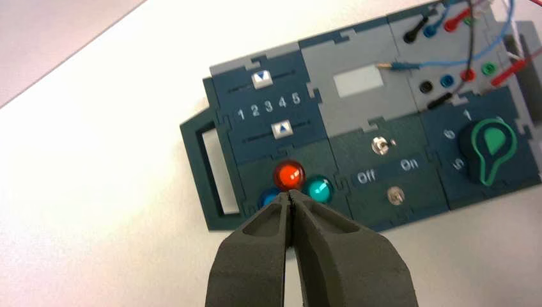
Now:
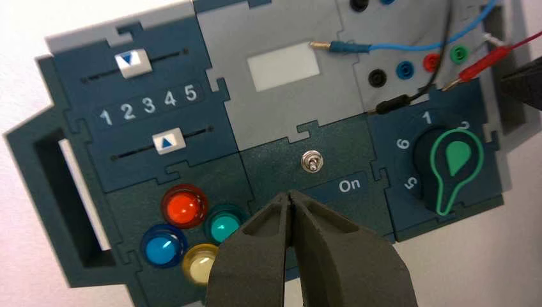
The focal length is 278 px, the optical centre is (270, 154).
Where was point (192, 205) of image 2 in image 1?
[295, 174]
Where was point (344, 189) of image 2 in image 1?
[405, 167]
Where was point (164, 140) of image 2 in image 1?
[281, 125]
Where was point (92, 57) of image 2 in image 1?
[235, 76]
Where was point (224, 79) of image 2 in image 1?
[318, 89]
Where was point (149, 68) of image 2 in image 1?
[271, 82]
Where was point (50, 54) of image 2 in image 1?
[210, 76]
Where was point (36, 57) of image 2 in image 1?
[203, 78]
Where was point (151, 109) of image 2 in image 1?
[270, 109]
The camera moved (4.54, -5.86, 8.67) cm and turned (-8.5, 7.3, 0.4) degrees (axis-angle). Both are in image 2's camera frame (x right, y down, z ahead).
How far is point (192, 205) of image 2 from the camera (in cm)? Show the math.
Same point in image 1: (295, 174)
Lens distortion: small
Without the rotation = (295, 174) rotated by (8.5, -7.3, -0.4) degrees = (259, 133)
Shift in y = 133 - 205 = -72 px
Pixels from centre = 133 - 154 = -21 px
Depth = (focal length * move down - pixels from centre * move ahead) / shift = (278 * (-5.86) - (-21) * 8.67) / (-72) = (-1629.08 - (-182.07)) / (-72) = -1447.01 / (-72) = 20.1 cm
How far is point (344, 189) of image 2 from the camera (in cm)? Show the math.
Same point in image 1: (405, 167)
Lens distortion: small
Without the rotation = (405, 167) rotated by (8.5, -7.3, -0.4) degrees = (364, 125)
Shift in y = 125 - 189 = -64 px
Pixels from centre = 125 - 154 = -29 px
Depth = (focal length * move down - pixels from centre * move ahead) / shift = (278 * (-5.86) - (-29) * 8.67) / (-64) = (-1629.08 - (-251.43)) / (-64) = -1377.65 / (-64) = 21.5 cm
